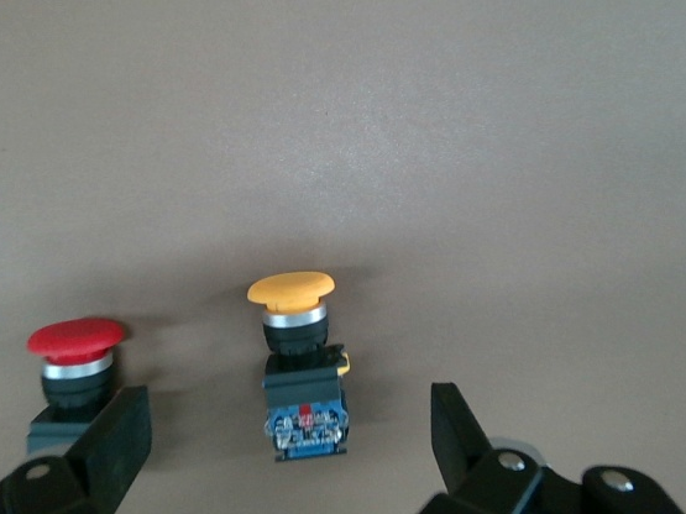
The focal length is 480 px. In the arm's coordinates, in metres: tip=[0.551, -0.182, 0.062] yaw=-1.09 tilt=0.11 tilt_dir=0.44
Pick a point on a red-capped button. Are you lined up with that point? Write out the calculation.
Red-capped button: at (76, 341)
Where the gripper would land: (296, 351)
Error right in the picture ≈ -0.099 m
Error up in the picture ≈ 0.007 m
Picture right, in the arm's axes = (cos(yaw), sin(yaw)) = (cos(-1.09), sin(-1.09)) = (0.462, -0.887)
Picture up, in the arm's axes = (-sin(yaw), cos(yaw)) = (0.887, 0.462)
Move = error right · picture right + error up · picture up = -0.099 · (0.462, -0.887) + 0.007 · (0.887, 0.462) = (-0.040, 0.091) m
Target = tip + move = (0.551, -0.182) + (-0.040, 0.091) = (0.511, -0.091) m
Length of the move = √((-0.040)² + 0.091²) = 0.099 m
Lined up (within 0.02 m)? 0.099 ≥ 0.02, so no
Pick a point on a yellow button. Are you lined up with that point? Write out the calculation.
Yellow button: at (296, 292)
Where the gripper would land: (296, 351)
Error right in the picture ≈ 0.000 m
Error up in the picture ≈ 0.026 m
Picture right, in the arm's axes = (cos(yaw), sin(yaw)) = (cos(-1.09), sin(-1.09)) = (0.462, -0.887)
Picture up, in the arm's axes = (-sin(yaw), cos(yaw)) = (0.887, 0.462)
Move = error right · picture right + error up · picture up = 0.000 · (0.462, -0.887) + 0.026 · (0.887, 0.462) = (0.023, 0.012) m
Target = tip + move = (0.551, -0.182) + (0.023, 0.012) = (0.574, -0.170) m
Length of the move = √(0.023² + 0.012²) = 0.026 m
Lined up (within 0.02 m)? 0.026 ≥ 0.02, so no
